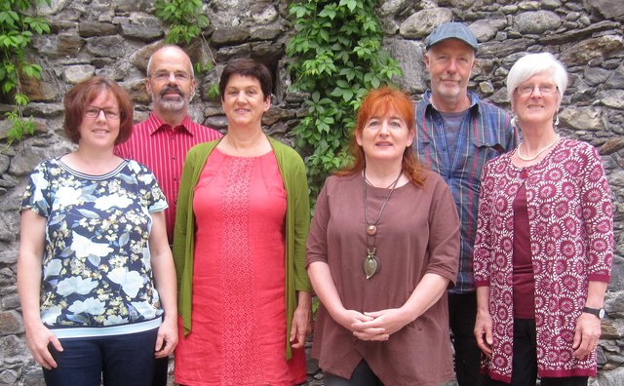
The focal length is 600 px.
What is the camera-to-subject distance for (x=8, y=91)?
3.37m

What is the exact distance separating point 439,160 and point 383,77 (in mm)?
1306

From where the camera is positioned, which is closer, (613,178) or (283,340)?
(283,340)

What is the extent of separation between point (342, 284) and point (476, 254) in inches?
22.7

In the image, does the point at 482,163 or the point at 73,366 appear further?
the point at 482,163

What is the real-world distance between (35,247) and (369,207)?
1.15 meters

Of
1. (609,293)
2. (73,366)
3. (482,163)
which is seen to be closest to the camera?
(73,366)

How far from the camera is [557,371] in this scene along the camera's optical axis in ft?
6.53

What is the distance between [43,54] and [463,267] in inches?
104

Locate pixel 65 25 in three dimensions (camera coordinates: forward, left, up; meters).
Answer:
(3.47, 1.43, 0.97)

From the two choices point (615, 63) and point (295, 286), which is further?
point (615, 63)

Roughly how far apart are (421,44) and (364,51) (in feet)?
1.26

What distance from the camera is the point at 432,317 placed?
2.02 m

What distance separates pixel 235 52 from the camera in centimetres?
371

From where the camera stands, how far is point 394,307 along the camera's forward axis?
1.98m

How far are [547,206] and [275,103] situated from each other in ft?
6.96

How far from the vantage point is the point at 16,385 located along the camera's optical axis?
3316 millimetres

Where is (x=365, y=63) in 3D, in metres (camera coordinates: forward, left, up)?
(3.66, -0.33, 0.79)

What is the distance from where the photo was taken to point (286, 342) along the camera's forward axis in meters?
2.27

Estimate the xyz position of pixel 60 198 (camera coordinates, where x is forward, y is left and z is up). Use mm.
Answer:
(2043, 859, -18)

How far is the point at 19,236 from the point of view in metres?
3.37

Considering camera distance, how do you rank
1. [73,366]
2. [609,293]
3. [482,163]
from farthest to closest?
[609,293], [482,163], [73,366]

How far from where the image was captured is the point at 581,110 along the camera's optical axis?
3.51m
